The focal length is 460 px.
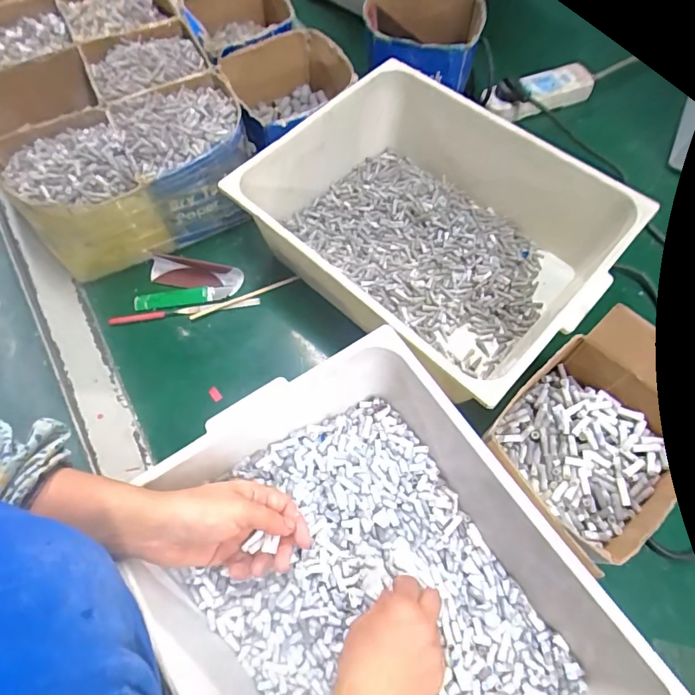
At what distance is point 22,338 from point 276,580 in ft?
1.414

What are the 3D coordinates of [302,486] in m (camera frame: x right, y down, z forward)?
(-0.042, 0.130, 0.434)

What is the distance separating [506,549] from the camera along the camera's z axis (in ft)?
1.432

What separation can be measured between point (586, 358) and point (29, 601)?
0.425 m

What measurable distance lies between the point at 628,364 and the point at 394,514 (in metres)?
0.248

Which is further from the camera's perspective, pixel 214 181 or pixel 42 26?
pixel 42 26

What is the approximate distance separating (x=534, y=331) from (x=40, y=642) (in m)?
0.498

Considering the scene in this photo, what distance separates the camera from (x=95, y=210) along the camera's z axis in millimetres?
491

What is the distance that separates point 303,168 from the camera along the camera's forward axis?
56.8cm

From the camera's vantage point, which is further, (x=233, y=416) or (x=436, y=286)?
(x=436, y=286)

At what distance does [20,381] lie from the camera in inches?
21.48

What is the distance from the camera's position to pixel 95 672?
0.185 metres

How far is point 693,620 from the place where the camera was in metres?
0.423

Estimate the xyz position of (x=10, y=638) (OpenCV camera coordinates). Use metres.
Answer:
(-0.121, 0.104, 0.167)

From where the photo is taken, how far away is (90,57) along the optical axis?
624 mm

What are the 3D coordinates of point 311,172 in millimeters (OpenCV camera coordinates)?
(-45, -217, 576)

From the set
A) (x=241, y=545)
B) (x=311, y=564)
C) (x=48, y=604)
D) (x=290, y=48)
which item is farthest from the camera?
(x=290, y=48)

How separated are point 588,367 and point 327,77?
497 mm

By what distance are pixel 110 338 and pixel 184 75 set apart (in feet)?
1.123

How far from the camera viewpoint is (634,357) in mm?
385

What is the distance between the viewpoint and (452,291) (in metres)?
0.554

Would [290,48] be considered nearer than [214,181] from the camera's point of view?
No

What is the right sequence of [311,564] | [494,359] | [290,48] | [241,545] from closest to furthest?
1. [241,545]
2. [311,564]
3. [494,359]
4. [290,48]
